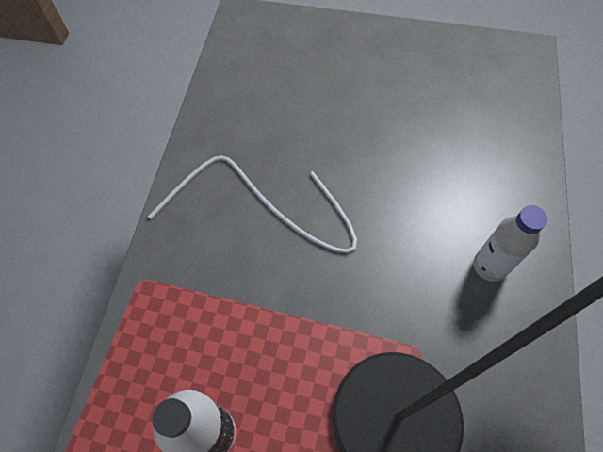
Of the bottle near [510, 244] and pixel [421, 211], the more distant from the viewpoint is pixel [421, 211].
The z-distance from the camera to pixel [156, 410] is 410mm.
Looking through the camera, pixel [350, 387] is about 584mm away.
Pixel [375, 430] appears at a camera distance of 563mm.
From the viewpoint of this photo, pixel [351, 245] is 684mm away.
The depth at pixel [415, 210] is 712mm.
The estimated depth of pixel [466, 369] from the camera is 371mm.
